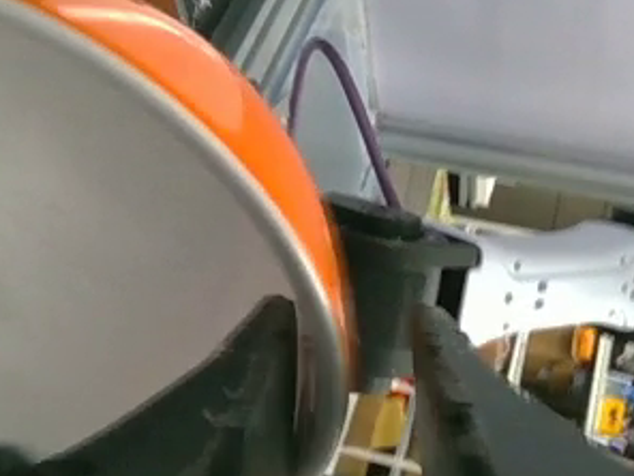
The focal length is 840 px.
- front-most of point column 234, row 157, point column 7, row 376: Point column 234, row 157.
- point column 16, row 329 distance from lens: 15.9 cm.
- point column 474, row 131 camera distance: 77.0 cm.
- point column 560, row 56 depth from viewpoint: 67.1 cm.
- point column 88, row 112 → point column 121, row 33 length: 2.4 cm.
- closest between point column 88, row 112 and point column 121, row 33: Point column 121, row 33.
